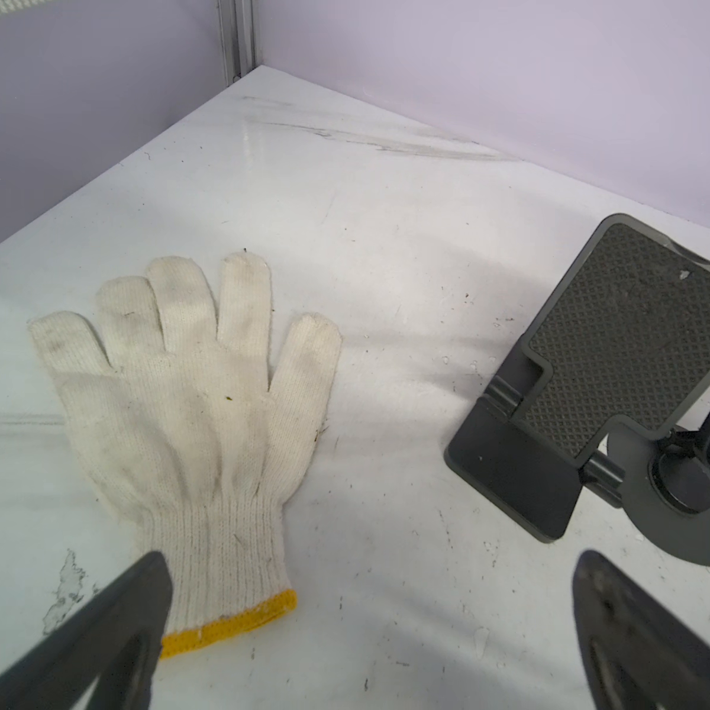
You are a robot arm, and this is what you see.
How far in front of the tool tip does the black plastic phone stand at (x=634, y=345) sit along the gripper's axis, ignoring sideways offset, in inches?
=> ~3.4 in.
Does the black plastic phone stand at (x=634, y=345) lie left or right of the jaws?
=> Right.
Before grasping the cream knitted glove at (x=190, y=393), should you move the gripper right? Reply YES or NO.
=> NO.
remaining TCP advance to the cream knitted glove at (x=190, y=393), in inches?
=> ~4.6 in.
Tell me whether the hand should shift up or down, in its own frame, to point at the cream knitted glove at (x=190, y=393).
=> Down.
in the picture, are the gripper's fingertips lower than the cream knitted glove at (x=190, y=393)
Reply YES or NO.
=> YES.
